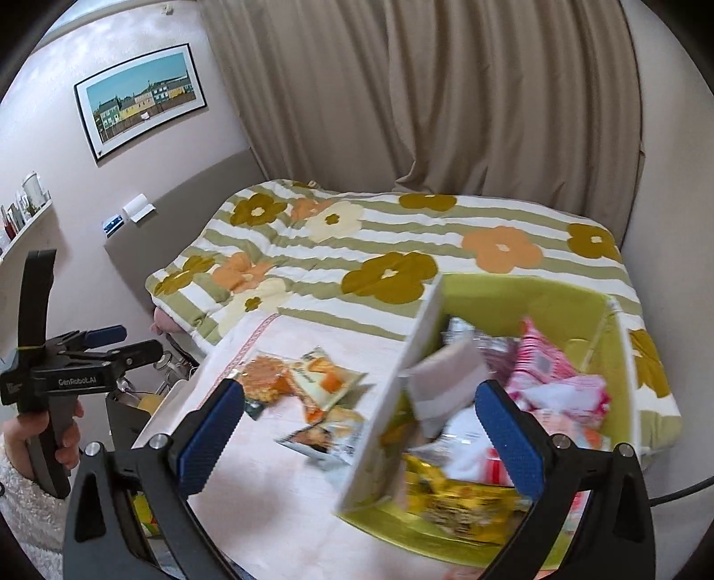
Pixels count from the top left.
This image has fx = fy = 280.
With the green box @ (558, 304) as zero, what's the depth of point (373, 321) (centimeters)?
roughly 43.9 cm
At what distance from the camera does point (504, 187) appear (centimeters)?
roughly 111.9 cm
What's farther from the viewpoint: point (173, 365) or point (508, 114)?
point (173, 365)
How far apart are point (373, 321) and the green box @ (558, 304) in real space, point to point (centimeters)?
roughly 49.6 cm
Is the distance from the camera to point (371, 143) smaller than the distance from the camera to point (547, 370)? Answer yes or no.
no
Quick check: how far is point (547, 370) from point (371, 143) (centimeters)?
roughly 141.5 cm
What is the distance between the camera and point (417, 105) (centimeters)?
roughly 98.9 cm
